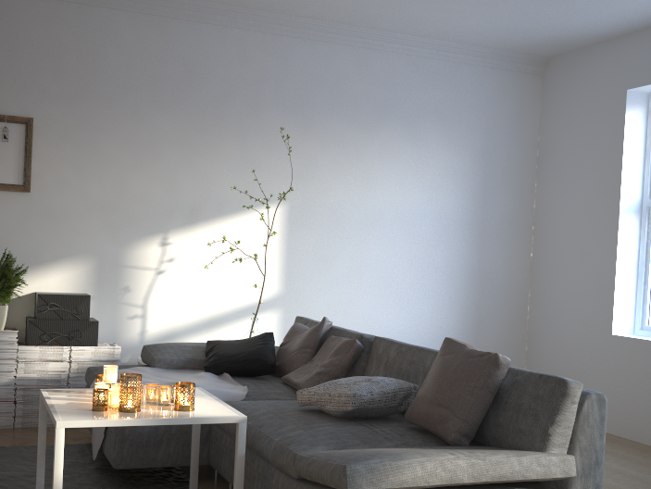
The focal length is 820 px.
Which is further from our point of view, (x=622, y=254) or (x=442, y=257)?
(x=442, y=257)

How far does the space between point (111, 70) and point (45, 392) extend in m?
2.63

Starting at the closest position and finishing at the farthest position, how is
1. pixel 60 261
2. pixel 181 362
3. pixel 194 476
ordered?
pixel 194 476 < pixel 181 362 < pixel 60 261

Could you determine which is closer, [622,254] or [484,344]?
[622,254]

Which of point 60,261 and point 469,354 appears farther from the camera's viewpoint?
point 60,261

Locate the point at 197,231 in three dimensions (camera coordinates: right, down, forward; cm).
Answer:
(-87, -9, 558)

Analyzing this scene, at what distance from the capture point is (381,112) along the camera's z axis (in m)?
6.14

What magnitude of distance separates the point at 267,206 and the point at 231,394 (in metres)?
1.64

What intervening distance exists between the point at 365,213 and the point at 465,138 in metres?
1.04

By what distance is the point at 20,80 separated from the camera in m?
5.10

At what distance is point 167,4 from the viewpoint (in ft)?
17.8

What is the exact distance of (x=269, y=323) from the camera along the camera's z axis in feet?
19.0

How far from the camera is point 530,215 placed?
669 centimetres

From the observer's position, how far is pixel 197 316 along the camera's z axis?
558 cm

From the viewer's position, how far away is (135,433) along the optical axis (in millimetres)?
3792

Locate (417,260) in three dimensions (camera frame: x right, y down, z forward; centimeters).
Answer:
(69, 12, 627)

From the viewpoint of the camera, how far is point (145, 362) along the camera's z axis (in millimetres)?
4727

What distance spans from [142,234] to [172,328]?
2.18 feet

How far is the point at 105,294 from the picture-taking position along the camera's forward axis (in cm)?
532

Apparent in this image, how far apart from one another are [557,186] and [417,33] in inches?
63.5

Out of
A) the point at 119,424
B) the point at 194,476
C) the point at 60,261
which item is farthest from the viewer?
the point at 60,261

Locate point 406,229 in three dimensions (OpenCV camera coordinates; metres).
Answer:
(0.61, -0.11, 6.24)

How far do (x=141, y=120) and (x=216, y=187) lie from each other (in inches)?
26.3
